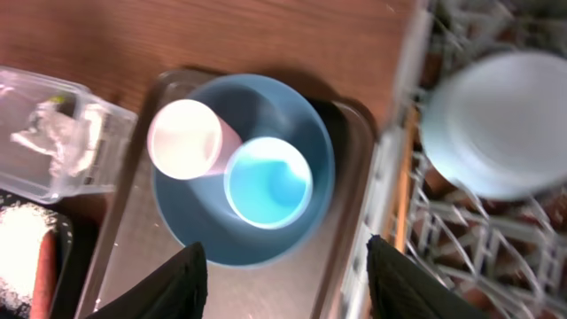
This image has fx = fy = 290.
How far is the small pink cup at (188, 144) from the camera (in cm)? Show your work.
Actual size ~ 7.6 cm
Edge pixels: (165, 173), (215, 113)
Size in pixels = sqrt((215 - 165)**2 + (173 - 113)**2) = 78 px
Depth = focal length * actual size / size in pixels = 290 * 7.6 / 78 = 28.3 cm
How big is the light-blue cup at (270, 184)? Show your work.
Actual size ~ 7.9 cm
Edge pixels: (236, 151), (300, 214)
Size in pixels = sqrt((300 - 236)**2 + (214 - 151)**2) = 90 px
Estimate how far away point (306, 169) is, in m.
0.240
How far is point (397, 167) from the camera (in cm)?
24.1
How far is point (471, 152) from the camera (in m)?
0.209
